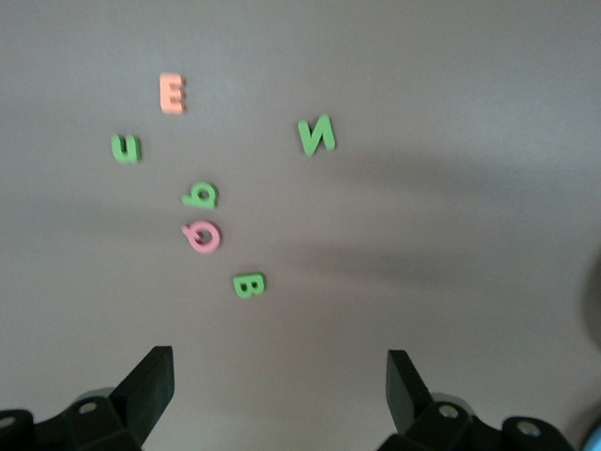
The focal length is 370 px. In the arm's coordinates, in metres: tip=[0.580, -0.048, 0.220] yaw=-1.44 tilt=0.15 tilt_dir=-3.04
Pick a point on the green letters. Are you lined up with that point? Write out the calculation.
Green letters: at (202, 194)
Where the gripper would land: (294, 239)
Gap right in the image ≈ -0.092 m
Gap up in the image ≈ 0.047 m
Image right, in the arm's axes = (cos(yaw), sin(yaw)) = (cos(-1.44), sin(-1.44)) = (0.130, -0.991)
Image up, in the arm's axes = (-sin(yaw), cos(yaw)) = (0.991, 0.130)
Move = gap right × image right + gap up × image up = -0.092 × (0.130, -0.991) + 0.047 × (0.991, 0.130) = (0.035, 0.097) m
New position = tip + move = (0.580, -0.048) + (0.035, 0.097) = (0.615, 0.049) m
Length of the move = √(0.035² + 0.097²) = 0.103 m
Lined up (within 0.02 m)? 0.103 ≥ 0.02, so no
